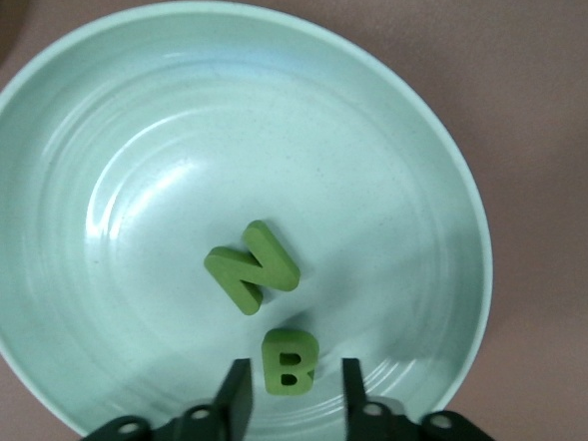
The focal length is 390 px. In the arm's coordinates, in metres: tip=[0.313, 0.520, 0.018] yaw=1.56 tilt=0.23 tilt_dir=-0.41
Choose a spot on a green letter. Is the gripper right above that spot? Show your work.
Green letter: at (290, 350)
Spot straight below the gripper: (298, 369)
Offset right in the image ≈ -0.003 m
Offset up in the image ≈ 0.010 m
Image right, in the arm's axes = (cos(yaw), sin(yaw)) = (cos(1.56), sin(1.56)) = (0.011, 1.000)
Image up, in the arm's axes = (-sin(yaw), cos(yaw)) = (-1.000, 0.011)
Move = offset right · image right + offset up · image up = -0.003 · (0.011, 1.000) + 0.010 · (-1.000, 0.011) = (-0.010, -0.003) m
Goal = tip + move = (0.313, 0.520) + (-0.010, -0.003) = (0.303, 0.517) m
Distance to move = √((-0.010)² + (-0.003)²) = 0.010 m
Lined up (within 0.02 m)? 0.010 < 0.02, so yes
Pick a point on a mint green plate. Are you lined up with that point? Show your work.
Mint green plate: at (172, 125)
Spot straight below the gripper: (298, 369)
Offset right in the image ≈ -0.047 m
Offset up in the image ≈ 0.102 m
Image right, in the arm's axes = (cos(yaw), sin(yaw)) = (cos(1.56), sin(1.56)) = (0.011, 1.000)
Image up, in the arm's axes = (-sin(yaw), cos(yaw)) = (-1.000, 0.011)
Move = offset right · image right + offset up · image up = -0.047 · (0.011, 1.000) + 0.102 · (-1.000, 0.011) = (-0.103, -0.046) m
Goal = tip + move = (0.313, 0.520) + (-0.103, -0.046) = (0.210, 0.474) m
Distance to move = √((-0.103)² + (-0.046)²) = 0.113 m
Lined up (within 0.02 m)? 0.113 ≥ 0.02, so no
